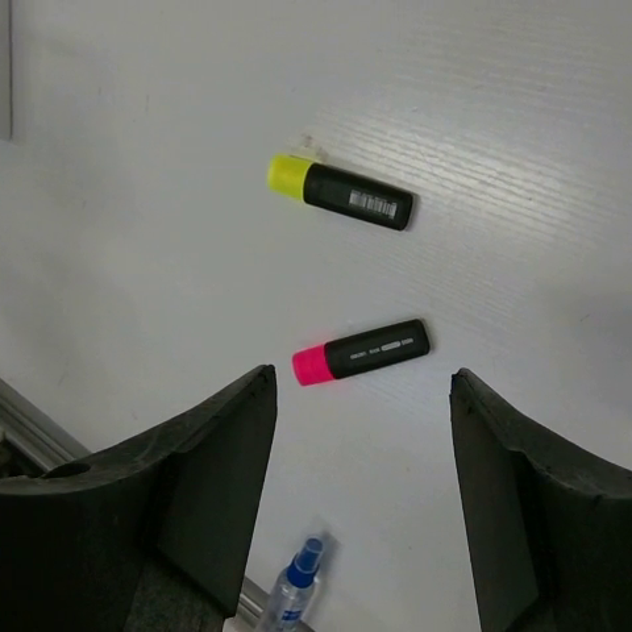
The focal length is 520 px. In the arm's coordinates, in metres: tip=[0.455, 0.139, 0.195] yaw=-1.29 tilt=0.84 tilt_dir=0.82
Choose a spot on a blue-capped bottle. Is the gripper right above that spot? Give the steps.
Blue-capped bottle: at (289, 599)
Spot straight below the gripper: (523, 301)
Gap right in the image ~ -0.169 m
Gap up in the image ~ -0.253 m
Image right, in the arm's axes = (cos(yaw), sin(yaw)) = (cos(-1.29), sin(-1.29)) = (0.277, -0.961)
Image up, in the arm's axes = (-sin(yaw), cos(yaw)) = (0.961, 0.277)
Move = gap right * image right + gap up * image up = -0.169 * (0.277, -0.961) + (-0.253) * (0.961, 0.277) = (-0.290, 0.092) m
New position = tip + move = (0.455, 0.139) + (-0.290, 0.092) = (0.165, 0.231) m
Length of the move = sqrt((-0.290)**2 + 0.092**2) = 0.304 m
Lined up (within 0.02 m)? 0.304 >= 0.02, so no
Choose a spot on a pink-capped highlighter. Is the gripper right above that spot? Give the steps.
Pink-capped highlighter: at (374, 349)
Spot straight below the gripper: (523, 301)
Gap right in the image ~ -0.092 m
Gap up in the image ~ -0.038 m
Image right, in the arm's axes = (cos(yaw), sin(yaw)) = (cos(-1.29), sin(-1.29)) = (0.277, -0.961)
Image up, in the arm's axes = (-sin(yaw), cos(yaw)) = (0.961, 0.277)
Move = gap right * image right + gap up * image up = -0.092 * (0.277, -0.961) + (-0.038) * (0.961, 0.277) = (-0.062, 0.078) m
New position = tip + move = (0.455, 0.139) + (-0.062, 0.078) = (0.393, 0.217) m
Length of the move = sqrt((-0.062)**2 + 0.078**2) = 0.100 m
Lined up (within 0.02 m)? 0.100 >= 0.02, so no
